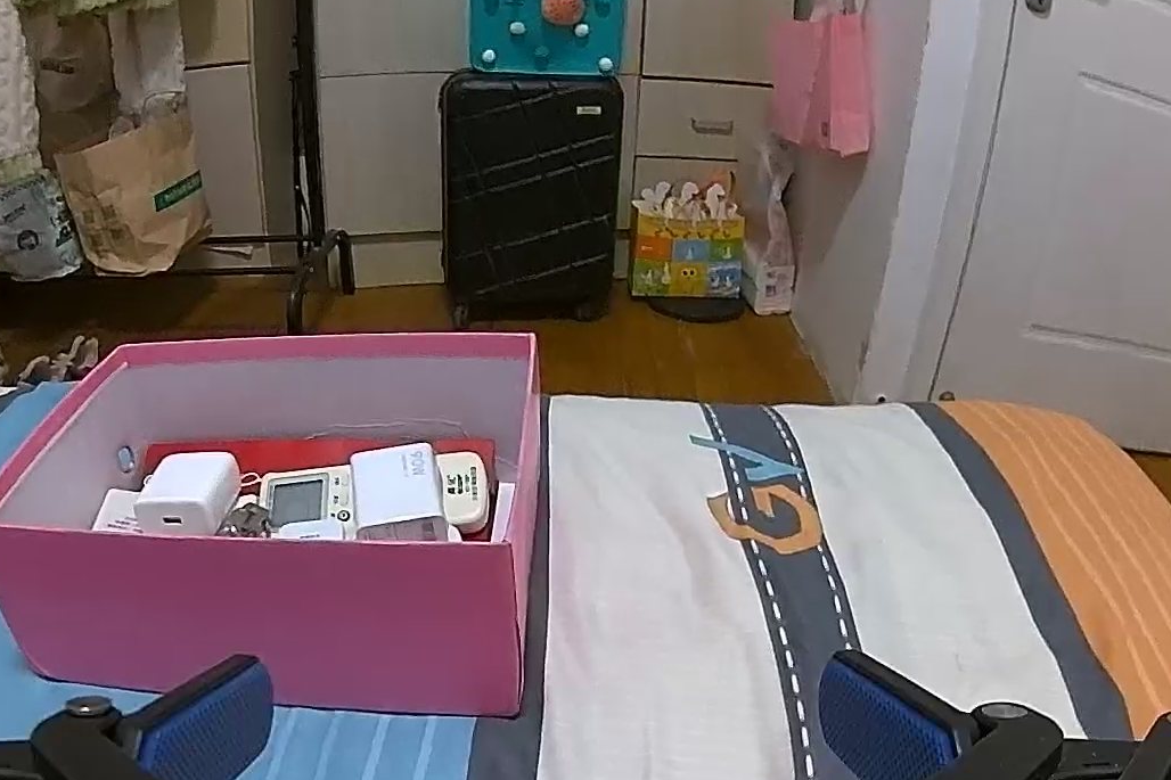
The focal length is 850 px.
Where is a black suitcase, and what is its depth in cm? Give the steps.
Position in the image: (531, 150)
Edge pixels: (444, 199), (617, 196)
Apparent size = sqrt((617 - 444)^2 + (199 - 196)^2) = 173 px
Real size ≈ 34.8 cm
Depth = focal length * real size / apparent size = 850 * 34.8 / 173 = 171.0 cm
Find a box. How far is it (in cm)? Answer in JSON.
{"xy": [385, 627], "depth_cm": 36.2}
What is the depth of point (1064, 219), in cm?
123.1
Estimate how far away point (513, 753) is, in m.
0.377
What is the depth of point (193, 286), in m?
1.937
